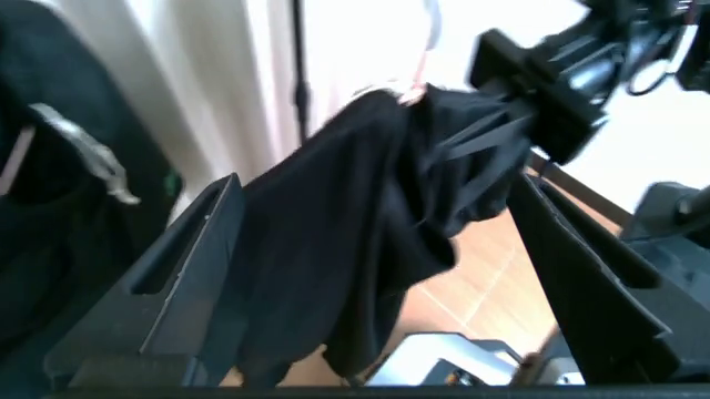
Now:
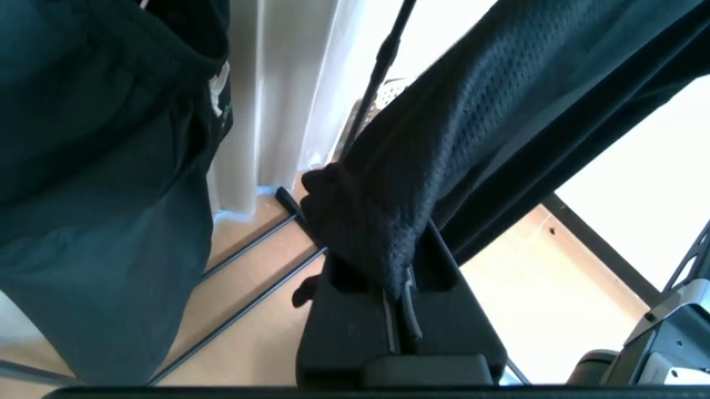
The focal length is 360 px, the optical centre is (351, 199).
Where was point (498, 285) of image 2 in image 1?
[507, 272]
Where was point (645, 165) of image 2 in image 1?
[641, 124]
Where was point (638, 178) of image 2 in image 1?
[638, 138]
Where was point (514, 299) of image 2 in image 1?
[526, 284]
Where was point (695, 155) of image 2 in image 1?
[690, 105]
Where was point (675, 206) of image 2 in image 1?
[683, 161]
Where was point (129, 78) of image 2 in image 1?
out of view
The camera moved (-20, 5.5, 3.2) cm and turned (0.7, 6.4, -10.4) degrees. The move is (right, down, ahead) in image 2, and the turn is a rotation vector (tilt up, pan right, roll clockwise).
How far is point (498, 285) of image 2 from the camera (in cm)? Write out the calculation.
In image 1: (507, 272)
Lens distortion: small
Without the rotation = (507, 272) rotated by (-0.7, -6.4, 10.4) degrees = (447, 296)
Shift in x = 447 - 498 = -51 px
Pixels from centre = 447 - 351 = 96 px
Depth = (focal length * move right - pixels from centre * move ahead) / shift = (360 * (-20) - 96 * 3.2) / (-51) = (-7200 - 307.2) / (-51) = -7507.2 / (-51) = 147.2 cm
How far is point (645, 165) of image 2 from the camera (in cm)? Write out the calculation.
In image 1: (641, 124)
Lens distortion: small
Without the rotation = (641, 124) rotated by (-0.7, -6.4, 10.4) degrees = (587, 180)
Shift in x = 587 - 645 = -58 px
Pixels from centre = 587 - 351 = 236 px
Depth = (focal length * move right - pixels from centre * move ahead) / shift = (360 * (-20) - 236 * 3.2) / (-58) = (-7200 - 755.2) / (-58) = -7955.2 / (-58) = 137.2 cm
